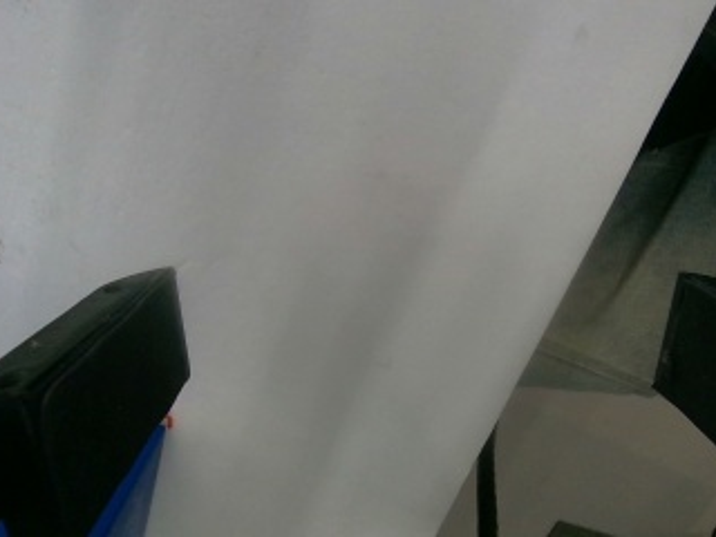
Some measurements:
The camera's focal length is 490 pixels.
- Does the white sheet @ x=345, y=224 sit beyond the 0.3m mark from the camera?
- No
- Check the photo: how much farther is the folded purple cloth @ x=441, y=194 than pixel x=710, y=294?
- Not in frame
- Relative to the camera, is pixel x=399, y=211 nearer than pixel x=627, y=466?
- Yes
